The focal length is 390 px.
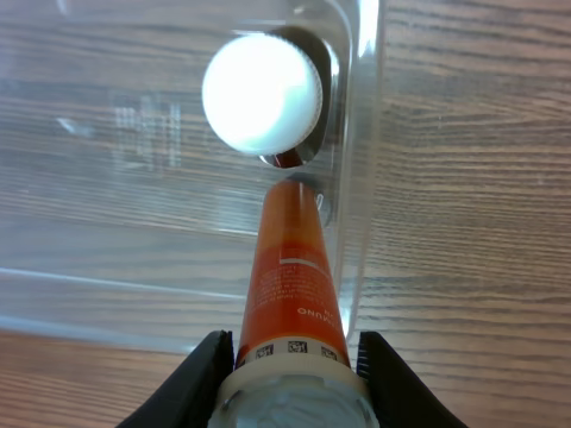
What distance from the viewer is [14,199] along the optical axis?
0.834ft

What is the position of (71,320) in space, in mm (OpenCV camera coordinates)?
(-151, 75, 274)

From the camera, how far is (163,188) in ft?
0.77

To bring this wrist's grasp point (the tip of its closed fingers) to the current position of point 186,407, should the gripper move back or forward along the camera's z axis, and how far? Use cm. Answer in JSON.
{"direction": "back", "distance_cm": 3.4}

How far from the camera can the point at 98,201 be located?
245 mm

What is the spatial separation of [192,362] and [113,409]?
0.27 m

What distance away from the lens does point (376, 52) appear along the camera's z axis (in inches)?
7.70

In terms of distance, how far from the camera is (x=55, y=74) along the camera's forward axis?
0.23 metres

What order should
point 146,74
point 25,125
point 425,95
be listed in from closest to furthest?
point 425,95 → point 146,74 → point 25,125

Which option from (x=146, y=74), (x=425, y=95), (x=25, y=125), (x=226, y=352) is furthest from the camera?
(x=25, y=125)

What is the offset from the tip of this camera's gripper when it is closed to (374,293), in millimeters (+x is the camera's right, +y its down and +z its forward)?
(52, 13, 136)

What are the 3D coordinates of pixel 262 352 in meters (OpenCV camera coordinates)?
(-0.005, 0.028, 0.079)

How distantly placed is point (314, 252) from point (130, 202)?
0.16 metres

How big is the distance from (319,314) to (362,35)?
0.16m

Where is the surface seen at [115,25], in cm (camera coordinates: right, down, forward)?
(-9.4, -10.4, 21.3)

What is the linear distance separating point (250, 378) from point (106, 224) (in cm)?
20.7

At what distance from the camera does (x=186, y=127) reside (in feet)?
0.73

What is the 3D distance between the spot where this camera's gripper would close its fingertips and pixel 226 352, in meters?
0.02

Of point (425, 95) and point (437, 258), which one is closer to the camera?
point (425, 95)

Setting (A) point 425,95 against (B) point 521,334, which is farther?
(B) point 521,334

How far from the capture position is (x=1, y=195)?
255 millimetres

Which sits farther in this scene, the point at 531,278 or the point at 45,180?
the point at 45,180

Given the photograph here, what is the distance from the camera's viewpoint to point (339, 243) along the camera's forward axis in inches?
8.90

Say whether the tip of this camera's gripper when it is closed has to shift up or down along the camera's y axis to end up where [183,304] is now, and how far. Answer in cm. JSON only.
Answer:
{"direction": "down", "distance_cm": 2.6}

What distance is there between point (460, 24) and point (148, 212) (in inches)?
7.95

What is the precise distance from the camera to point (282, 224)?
0.14 meters

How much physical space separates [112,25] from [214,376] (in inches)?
8.27
